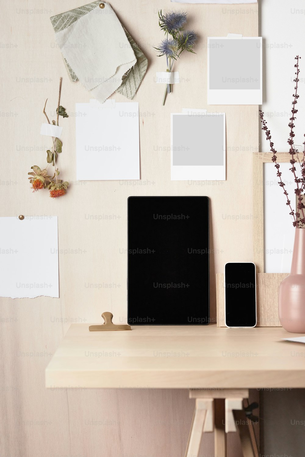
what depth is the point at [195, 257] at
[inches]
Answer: about 54.4 inches
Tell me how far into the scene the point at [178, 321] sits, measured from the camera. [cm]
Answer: about 136.8 centimeters
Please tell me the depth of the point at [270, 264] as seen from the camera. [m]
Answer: about 1.398 meters
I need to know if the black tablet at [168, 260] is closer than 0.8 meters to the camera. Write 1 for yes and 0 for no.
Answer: 0
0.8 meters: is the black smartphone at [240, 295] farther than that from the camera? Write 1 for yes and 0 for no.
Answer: 1
